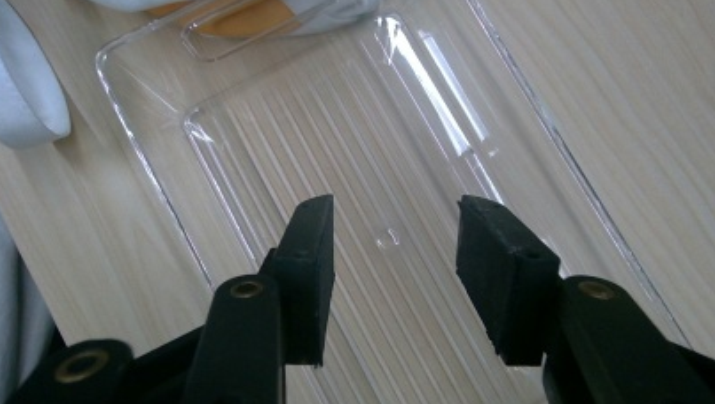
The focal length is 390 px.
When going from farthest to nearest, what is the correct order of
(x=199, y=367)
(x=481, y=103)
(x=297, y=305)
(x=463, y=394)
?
1. (x=481, y=103)
2. (x=463, y=394)
3. (x=297, y=305)
4. (x=199, y=367)

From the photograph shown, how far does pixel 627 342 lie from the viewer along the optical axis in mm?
55

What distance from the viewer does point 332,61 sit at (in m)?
0.243

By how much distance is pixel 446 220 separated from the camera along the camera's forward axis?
0.230 metres

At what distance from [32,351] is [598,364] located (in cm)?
35.2

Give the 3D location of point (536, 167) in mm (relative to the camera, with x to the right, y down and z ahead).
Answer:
(110, -21, 235)

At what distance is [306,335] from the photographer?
0.077 meters

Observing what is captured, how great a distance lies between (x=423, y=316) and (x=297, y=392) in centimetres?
8.3

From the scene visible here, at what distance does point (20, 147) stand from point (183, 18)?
0.110 m

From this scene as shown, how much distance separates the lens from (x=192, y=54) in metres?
0.243

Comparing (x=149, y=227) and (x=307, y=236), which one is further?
(x=149, y=227)

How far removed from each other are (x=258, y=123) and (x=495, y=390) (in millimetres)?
211

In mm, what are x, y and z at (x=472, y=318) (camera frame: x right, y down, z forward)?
(67, 68, 224)

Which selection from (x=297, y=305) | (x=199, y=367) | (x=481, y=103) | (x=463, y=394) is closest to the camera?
(x=199, y=367)

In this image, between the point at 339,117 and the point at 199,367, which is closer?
the point at 199,367

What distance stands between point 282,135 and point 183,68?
77 mm

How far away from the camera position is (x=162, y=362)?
6.4 cm

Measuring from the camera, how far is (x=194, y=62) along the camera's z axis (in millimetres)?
242

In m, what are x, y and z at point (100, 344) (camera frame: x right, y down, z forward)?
(-0.040, 0.022, 0.060)

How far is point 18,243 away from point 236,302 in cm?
24.1

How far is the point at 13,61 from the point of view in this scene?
227mm

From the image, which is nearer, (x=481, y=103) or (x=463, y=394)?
(x=463, y=394)

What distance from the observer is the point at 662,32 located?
245 mm
